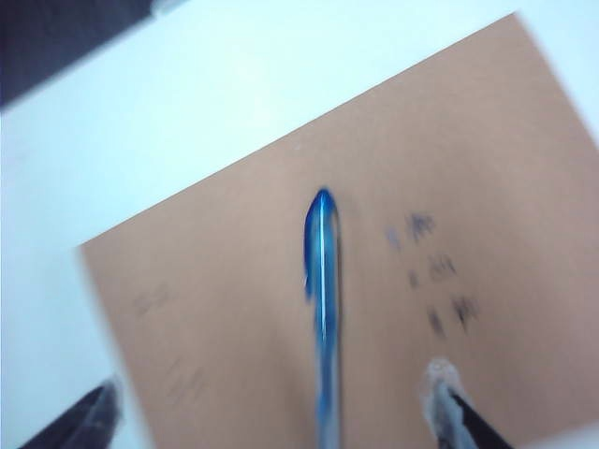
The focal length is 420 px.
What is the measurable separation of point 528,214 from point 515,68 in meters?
0.07

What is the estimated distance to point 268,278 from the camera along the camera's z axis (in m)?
0.22

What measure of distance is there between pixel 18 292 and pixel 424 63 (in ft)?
0.85

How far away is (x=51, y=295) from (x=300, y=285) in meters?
0.15

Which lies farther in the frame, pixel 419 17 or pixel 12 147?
pixel 12 147

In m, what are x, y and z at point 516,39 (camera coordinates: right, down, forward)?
(0.098, -0.085, 0.199)

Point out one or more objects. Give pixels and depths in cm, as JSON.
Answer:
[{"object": "pen", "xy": [322, 308], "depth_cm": 19.7}, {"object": "notebook cover", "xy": [215, 281], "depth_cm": 22.2}]

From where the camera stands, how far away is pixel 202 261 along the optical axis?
225 mm

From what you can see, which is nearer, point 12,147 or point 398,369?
point 398,369

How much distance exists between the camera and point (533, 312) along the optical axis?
0.18 metres

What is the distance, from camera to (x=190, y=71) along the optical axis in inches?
9.57

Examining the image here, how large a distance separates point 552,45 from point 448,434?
185 mm

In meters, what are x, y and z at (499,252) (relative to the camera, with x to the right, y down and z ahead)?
(0.086, 0.013, 0.190)

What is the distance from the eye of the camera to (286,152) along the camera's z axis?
22.2 centimetres

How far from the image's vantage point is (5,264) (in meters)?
0.26

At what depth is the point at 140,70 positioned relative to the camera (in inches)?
9.92

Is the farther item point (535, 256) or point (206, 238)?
point (206, 238)

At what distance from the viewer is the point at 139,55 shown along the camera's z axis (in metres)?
0.25
